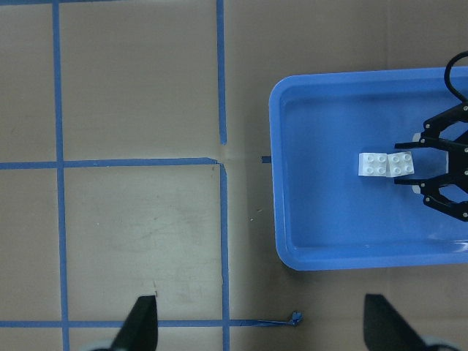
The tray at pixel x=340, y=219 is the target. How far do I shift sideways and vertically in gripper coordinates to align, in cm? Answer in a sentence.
The gripper should go 13.9 cm to the right and 4.0 cm down.

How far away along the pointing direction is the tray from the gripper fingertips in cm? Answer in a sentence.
The fingertips would draw even with the tray after a forward move of 32.7 cm.

